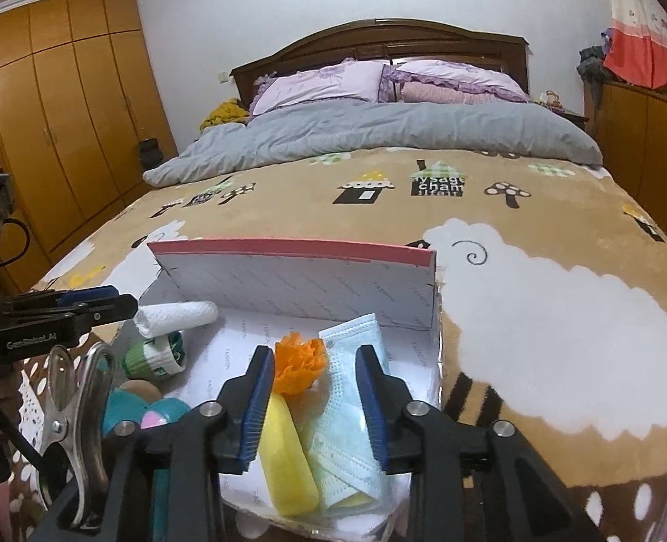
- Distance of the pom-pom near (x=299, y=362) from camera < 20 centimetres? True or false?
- True
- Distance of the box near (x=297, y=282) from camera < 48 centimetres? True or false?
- True
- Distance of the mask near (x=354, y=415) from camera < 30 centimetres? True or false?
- True
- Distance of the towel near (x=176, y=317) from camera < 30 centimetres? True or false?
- True
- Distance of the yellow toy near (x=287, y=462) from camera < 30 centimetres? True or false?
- True
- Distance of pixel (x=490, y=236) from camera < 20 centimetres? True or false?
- False
